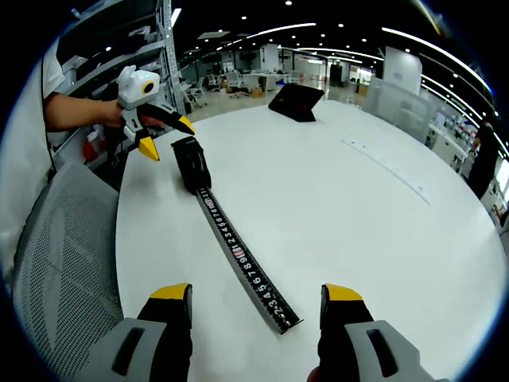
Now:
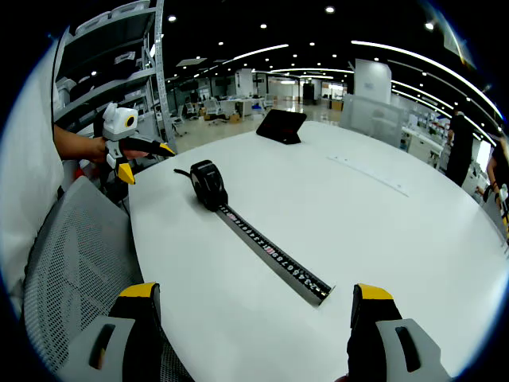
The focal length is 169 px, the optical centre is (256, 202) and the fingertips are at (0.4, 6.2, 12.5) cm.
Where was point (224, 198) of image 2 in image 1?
[206, 180]
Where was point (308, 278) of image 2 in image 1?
[274, 298]
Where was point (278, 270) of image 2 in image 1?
[242, 280]
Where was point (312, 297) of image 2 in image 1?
[273, 324]
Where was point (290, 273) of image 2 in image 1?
[254, 288]
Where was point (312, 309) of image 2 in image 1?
[271, 336]
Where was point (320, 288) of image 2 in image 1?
[286, 316]
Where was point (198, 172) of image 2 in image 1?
[181, 148]
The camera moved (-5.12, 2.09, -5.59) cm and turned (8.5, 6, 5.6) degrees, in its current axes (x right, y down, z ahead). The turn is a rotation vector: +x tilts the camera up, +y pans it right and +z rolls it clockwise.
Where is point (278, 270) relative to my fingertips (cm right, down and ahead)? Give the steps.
Same point in image 1: (242, 280)
Lens distortion: small
Without the rotation = (242, 280) rotated by (-8.5, -6, -5.6) degrees = (232, 316)
Parallax in x = 232 - 278 = -46 px
Pixels from centre = 232 - 256 = -24 px
Depth = (focal length × move right - pixels from centre × move ahead) / parallax = (169 × (-5.12) - (-24) × (-5.59)) / (-46) = (-865.28 - 134.16) / (-46) = -999.44 / (-46) = 21.7 cm
Right of the camera ≈ 3.0 cm
Down from the camera ≈ 9.4 cm
From the fingertips = (right, down, depth) - fingertips = (3.0, 9.4, 21.7) - (0.4, 6.2, 12.5) = (2.6, 3.2, 9.2) cm
Between the fingers? no
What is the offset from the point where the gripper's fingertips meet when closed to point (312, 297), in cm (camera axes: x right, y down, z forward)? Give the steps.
Same point in image 1: (273, 324)
Lens distortion: too large to triangulate
Depth ≈ 18.0 cm
Right of the camera ≈ 7.0 cm
Down from the camera ≈ 11.9 cm
From the fingertips = (right, down, depth) - fingertips = (7.0, 11.9, 18.0) - (0.4, 6.2, 12.5) = (6.6, 5.7, 5.5) cm
Between the fingers? no
